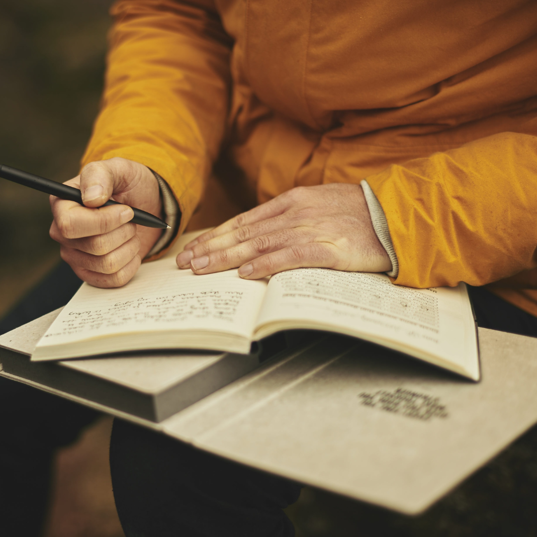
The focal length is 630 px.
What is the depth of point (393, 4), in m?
0.463
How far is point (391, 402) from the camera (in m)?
0.360
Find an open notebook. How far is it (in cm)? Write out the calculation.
Location: (260, 313)
Endpoints: (60, 313), (473, 319)
Span in pixels = sqrt((473 - 60)^2 + (319 - 313)^2) = 413 px
True span: about 26.0 cm
Depth = focal length * true span / span in pixels = 630 * 26.0 / 413 = 39.7 cm
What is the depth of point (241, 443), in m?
0.337
